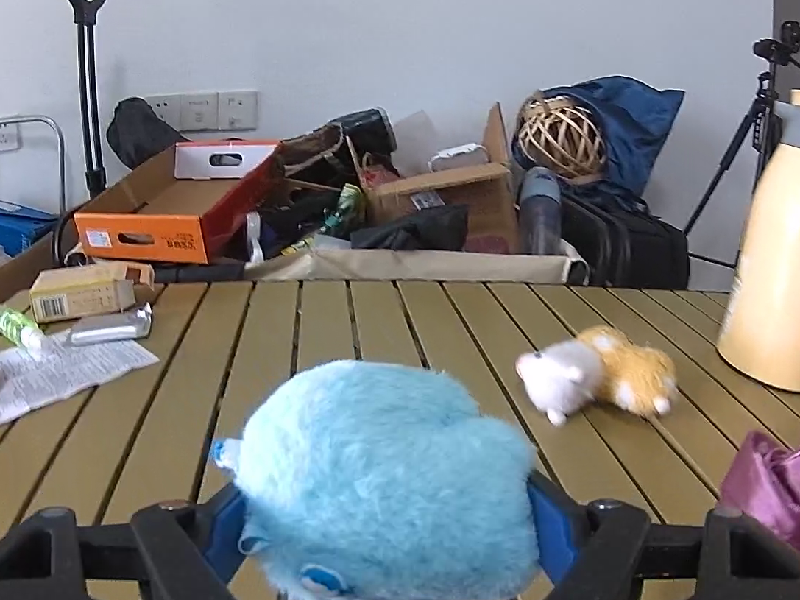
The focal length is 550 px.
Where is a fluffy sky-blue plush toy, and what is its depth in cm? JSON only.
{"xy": [391, 486], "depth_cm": 11.7}
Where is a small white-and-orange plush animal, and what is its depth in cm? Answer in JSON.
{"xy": [597, 372], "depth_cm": 42.7}
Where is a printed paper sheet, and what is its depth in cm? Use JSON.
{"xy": [59, 375], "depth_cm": 45.1}
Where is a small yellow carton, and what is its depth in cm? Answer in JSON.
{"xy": [82, 294], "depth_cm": 56.0}
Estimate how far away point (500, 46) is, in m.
1.107
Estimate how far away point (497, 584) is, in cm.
11.6
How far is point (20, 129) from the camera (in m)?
1.021
